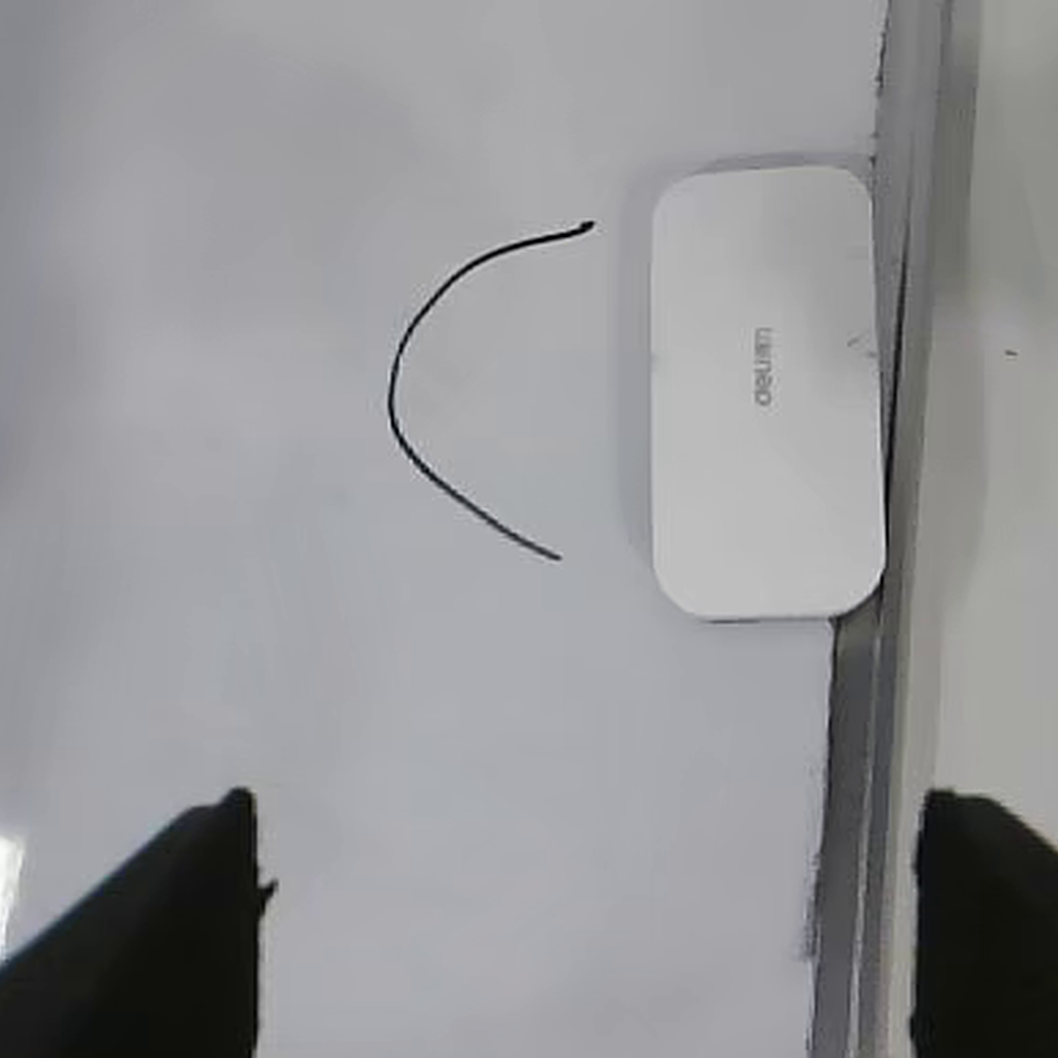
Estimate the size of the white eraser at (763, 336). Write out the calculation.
Actual span ≈ 13.0 cm
Edge pixels: (759, 171), (771, 616)
Apparent span = √((771 − 759)² + (616 − 171)²) = 445 px
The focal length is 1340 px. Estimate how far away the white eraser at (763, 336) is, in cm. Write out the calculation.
Depth = focal length × actual span / apparent span = 1340 × 13.0 / 445 = 39.1 cm
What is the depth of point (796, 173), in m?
0.382
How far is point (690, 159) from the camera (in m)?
0.413
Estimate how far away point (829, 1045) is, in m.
0.347
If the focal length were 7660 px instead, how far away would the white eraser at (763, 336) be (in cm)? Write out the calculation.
Depth = focal length × actual span / apparent span = 7660 × 13.0 / 445 = 223.8 cm
